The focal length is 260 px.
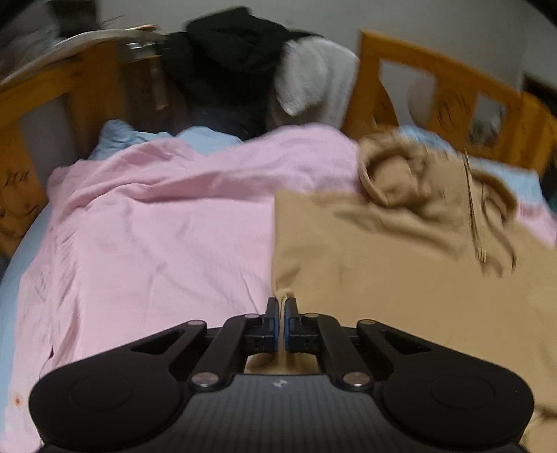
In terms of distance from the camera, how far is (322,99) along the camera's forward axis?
768 mm

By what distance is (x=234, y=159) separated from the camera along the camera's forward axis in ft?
0.98

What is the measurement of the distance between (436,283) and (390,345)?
7.67 inches

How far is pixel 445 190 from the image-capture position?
0.27m

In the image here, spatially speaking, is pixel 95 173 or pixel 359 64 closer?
pixel 95 173

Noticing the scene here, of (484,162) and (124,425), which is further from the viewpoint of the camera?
(484,162)

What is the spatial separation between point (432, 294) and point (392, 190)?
0.13 m

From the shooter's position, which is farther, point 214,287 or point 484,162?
point 484,162

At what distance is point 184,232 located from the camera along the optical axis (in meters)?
0.24

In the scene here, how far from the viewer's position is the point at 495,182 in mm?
321

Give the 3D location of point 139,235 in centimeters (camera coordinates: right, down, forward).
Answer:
(-13.5, -0.6, 22.3)

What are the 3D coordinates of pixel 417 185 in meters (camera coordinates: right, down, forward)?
(0.165, -0.067, 0.275)

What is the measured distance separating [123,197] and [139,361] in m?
0.25

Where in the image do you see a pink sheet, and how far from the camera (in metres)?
(156, 226), 0.235 metres

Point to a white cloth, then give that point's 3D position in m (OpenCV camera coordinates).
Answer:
(317,77), at (0.118, -0.524, 0.702)

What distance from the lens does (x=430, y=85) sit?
0.41 m

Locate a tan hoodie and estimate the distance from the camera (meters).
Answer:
(400, 264), 0.239 meters

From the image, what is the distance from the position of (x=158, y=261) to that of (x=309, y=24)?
1.99 m

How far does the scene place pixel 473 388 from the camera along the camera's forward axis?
0.04 meters

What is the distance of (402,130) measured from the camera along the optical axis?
47.0 cm
